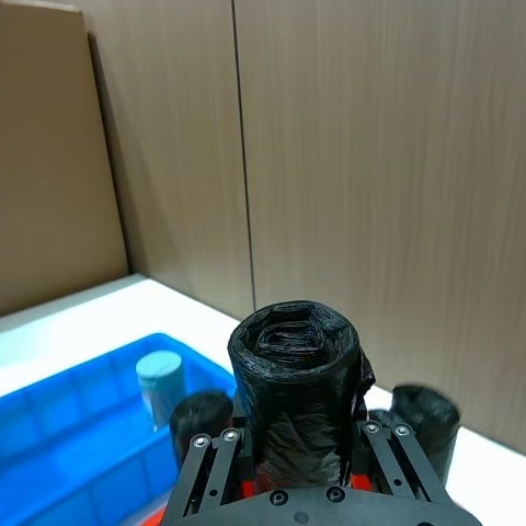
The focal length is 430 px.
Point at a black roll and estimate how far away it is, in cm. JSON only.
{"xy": [304, 373], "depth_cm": 12.2}
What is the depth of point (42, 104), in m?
0.759
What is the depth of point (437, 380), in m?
0.494
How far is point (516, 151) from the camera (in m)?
0.371
